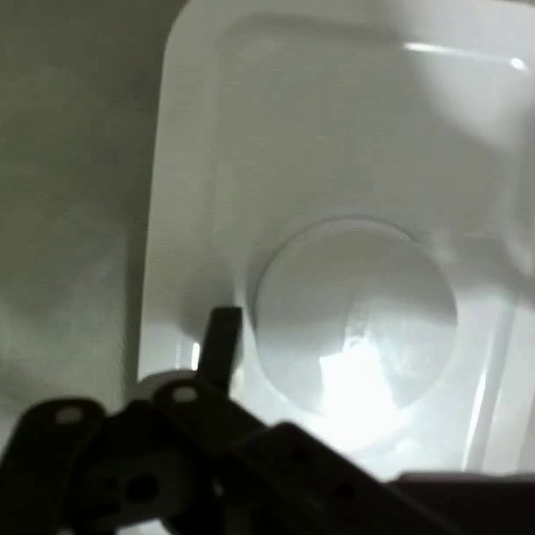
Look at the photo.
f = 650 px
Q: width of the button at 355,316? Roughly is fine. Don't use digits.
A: Fifty-eight millimetres.
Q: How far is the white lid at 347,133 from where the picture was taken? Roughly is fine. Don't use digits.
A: One hundred eighty-three millimetres.
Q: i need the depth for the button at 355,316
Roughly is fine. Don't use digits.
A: One hundred eighty-seven millimetres.
